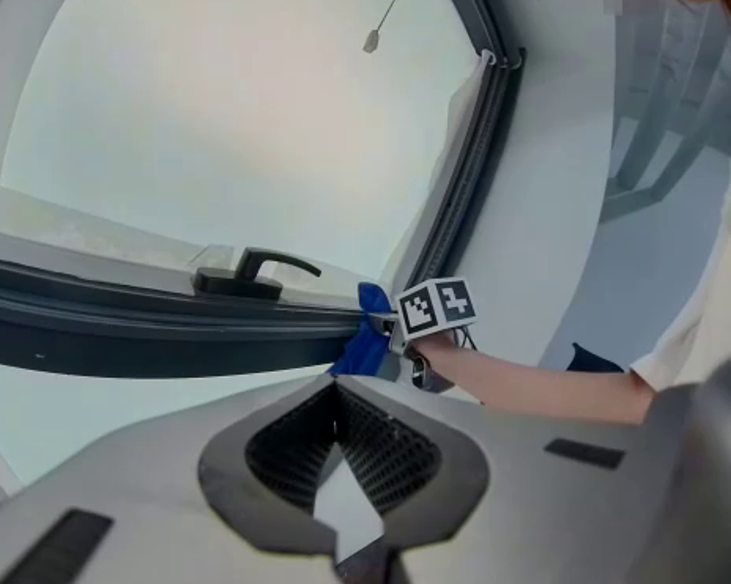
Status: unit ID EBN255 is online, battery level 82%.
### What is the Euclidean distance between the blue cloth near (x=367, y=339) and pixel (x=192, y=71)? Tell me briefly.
Just about 45.8 cm.

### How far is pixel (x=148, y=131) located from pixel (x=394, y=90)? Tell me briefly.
roughly 36.9 cm

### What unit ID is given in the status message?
The unit ID is EBN255.

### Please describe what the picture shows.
The picture shows a person's arm reaching towards a dark-framed window with a blue cloth at its corner, beside a cube bearing black and white square patterns, with gripper jaws in the foreground.

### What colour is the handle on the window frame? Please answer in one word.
Black

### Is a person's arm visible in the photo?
Yes, an arm is visible.

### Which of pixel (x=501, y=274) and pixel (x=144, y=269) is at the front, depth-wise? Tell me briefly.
Pixel (x=144, y=269), I think.

